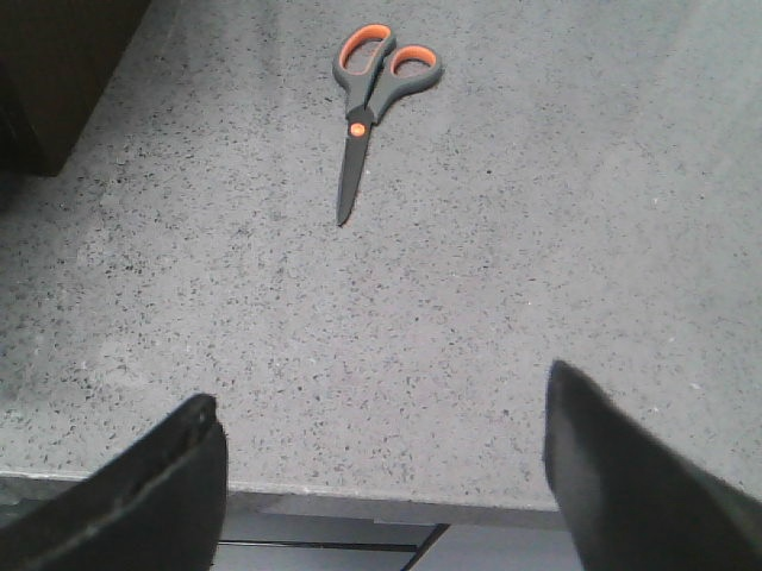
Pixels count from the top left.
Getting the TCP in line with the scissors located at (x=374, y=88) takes 0.8 centimetres to the left and 4.6 centimetres up.
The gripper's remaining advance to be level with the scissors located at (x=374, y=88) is 34.9 centimetres.
